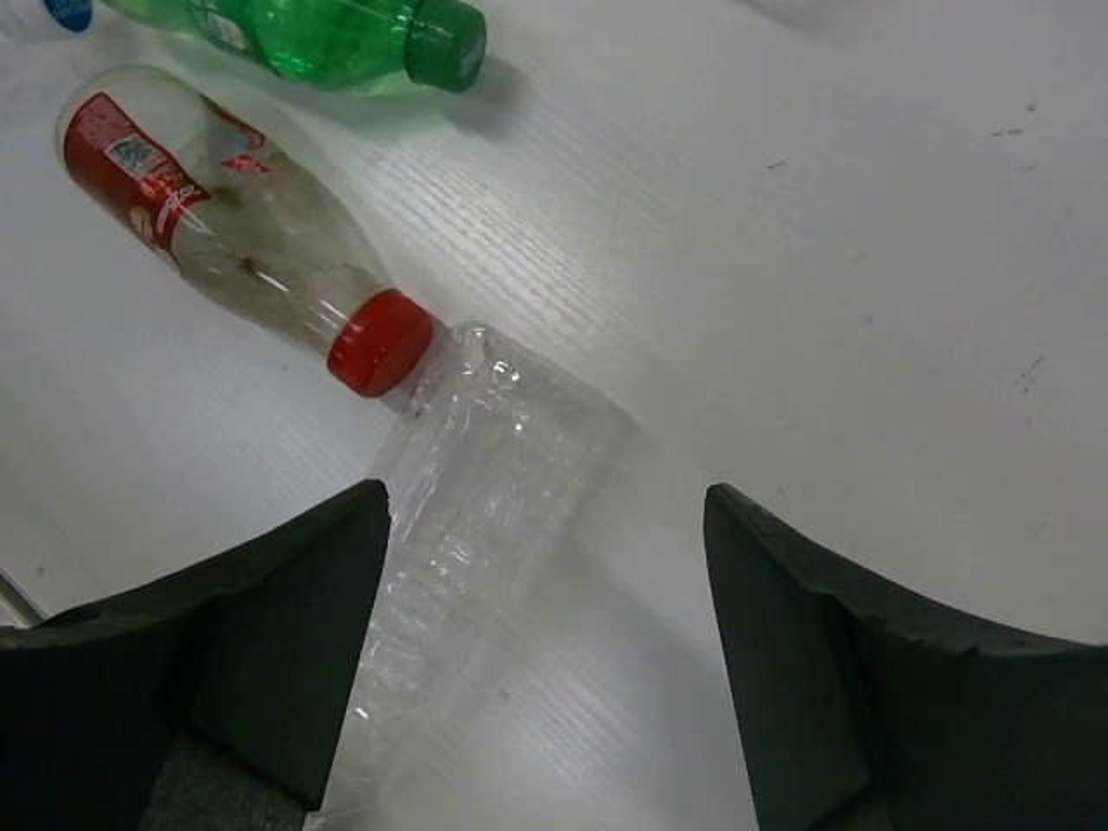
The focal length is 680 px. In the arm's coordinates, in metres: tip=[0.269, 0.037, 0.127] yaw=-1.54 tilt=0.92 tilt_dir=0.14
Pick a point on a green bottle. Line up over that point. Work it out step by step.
Green bottle: pixel (329, 44)
Going straight down, the gripper lands at: (596, 472)
Gap right in the image ≈ -0.087 m
Gap up in the image ≈ 0.148 m
Image right, in the arm's axes = (cos(yaw), sin(yaw)) = (cos(-1.54), sin(-1.54)) = (0.031, -1.000)
Image up, in the arm's axes = (-sin(yaw), cos(yaw)) = (1.000, 0.031)
Move = gap right × image right + gap up × image up = -0.087 × (0.031, -1.000) + 0.148 × (1.000, 0.031) = (0.145, 0.092) m
New position = tip + move = (0.269, 0.037) + (0.145, 0.092) = (0.414, 0.129) m
Length of the move = √(0.145² + 0.092²) = 0.172 m
Lined up before the move (within 0.02 m)? 0.172 ≥ 0.02, so no
